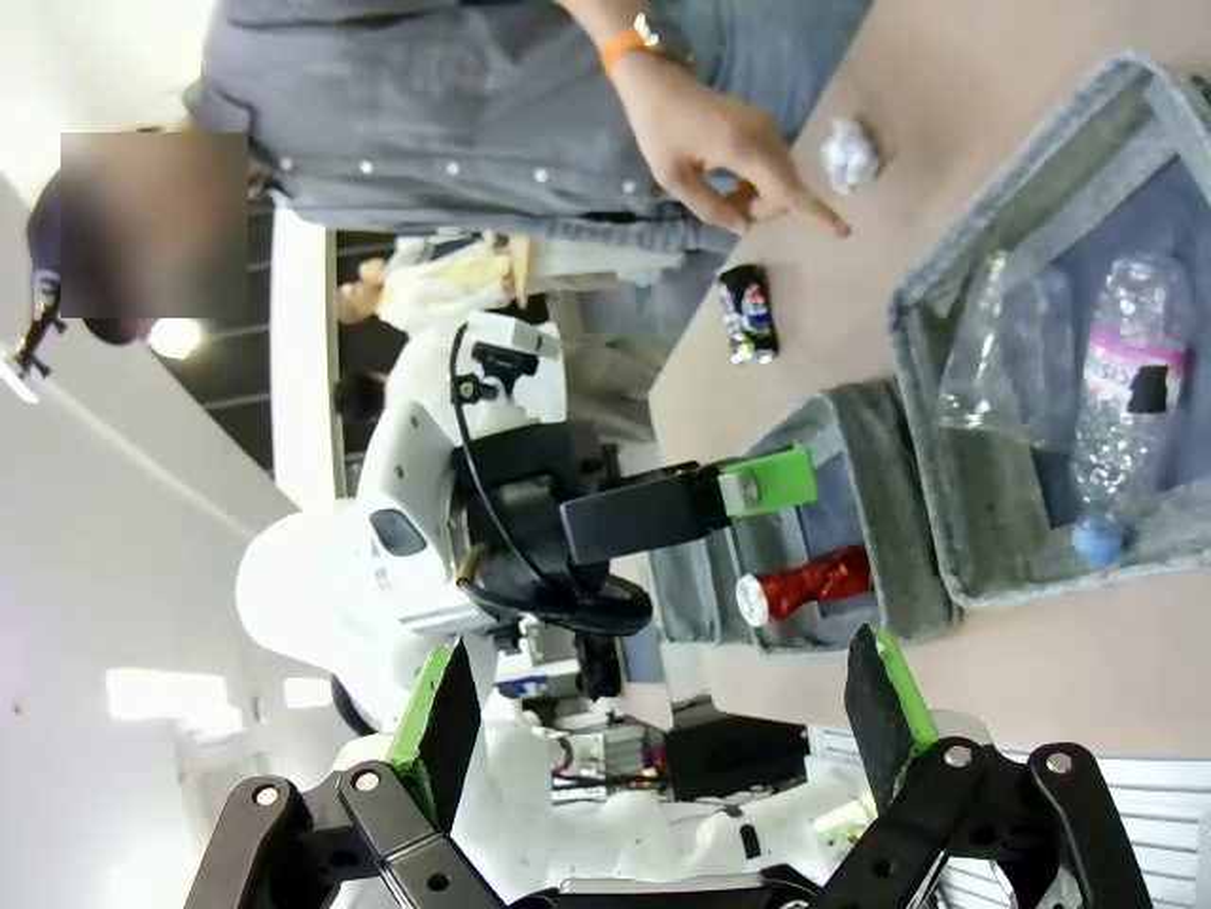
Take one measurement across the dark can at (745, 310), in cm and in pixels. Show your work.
Physical size ≈ 11.4 cm
Endpoints: (737, 265), (756, 362)
Size in the image = √((756 - 737)² + (362 - 265)²) = 99 px
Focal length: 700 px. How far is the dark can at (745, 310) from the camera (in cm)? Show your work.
Distance = focal length × physical size / size in the image = 700 × 11.4 / 99 = 80.6 cm
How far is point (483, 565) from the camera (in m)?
0.327
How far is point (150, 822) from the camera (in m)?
1.827
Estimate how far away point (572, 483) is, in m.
0.329
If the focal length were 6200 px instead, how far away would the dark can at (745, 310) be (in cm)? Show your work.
Distance = focal length × physical size / size in the image = 6200 × 11.4 / 99 = 713.9 cm
